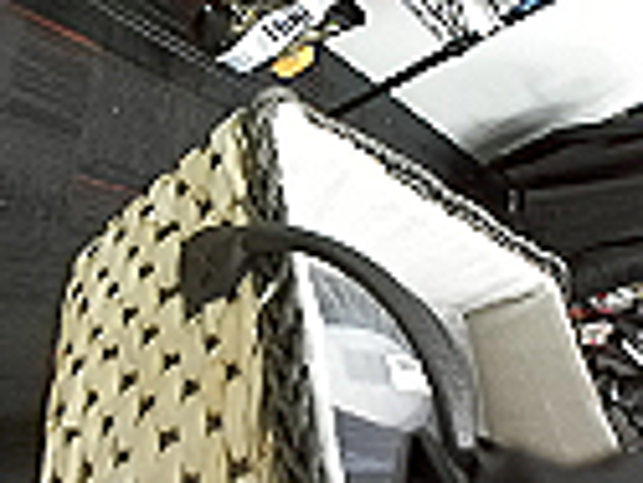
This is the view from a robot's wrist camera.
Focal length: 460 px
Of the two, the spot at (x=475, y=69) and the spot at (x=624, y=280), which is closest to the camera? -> the spot at (x=624, y=280)
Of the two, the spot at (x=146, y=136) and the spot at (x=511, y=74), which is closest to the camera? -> the spot at (x=146, y=136)
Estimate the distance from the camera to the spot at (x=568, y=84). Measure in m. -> 1.61 metres
